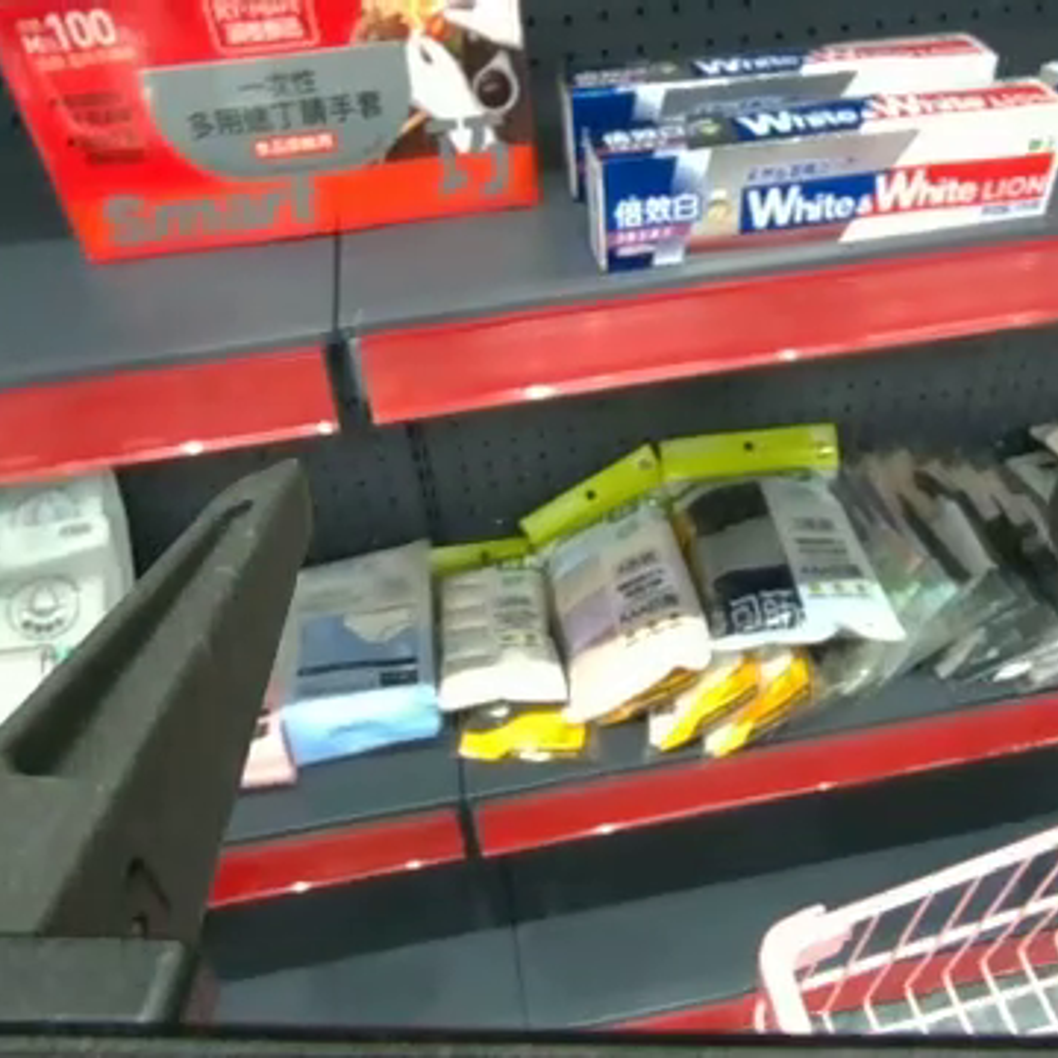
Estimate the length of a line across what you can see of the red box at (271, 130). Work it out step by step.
True size: about 23.5 cm
Opposite edges: (30, 130), (530, 130)
Apparent size = 530 - 30 = 500 px
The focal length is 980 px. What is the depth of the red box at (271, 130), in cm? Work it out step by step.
Depth = focal length * true size / apparent size = 980 * 23.5 / 500 = 46.1 cm
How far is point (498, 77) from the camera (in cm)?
48.0
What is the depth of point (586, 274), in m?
0.464
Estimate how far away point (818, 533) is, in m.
0.777
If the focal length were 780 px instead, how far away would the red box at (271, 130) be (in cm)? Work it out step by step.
Depth = focal length * true size / apparent size = 780 * 23.5 / 500 = 36.7 cm
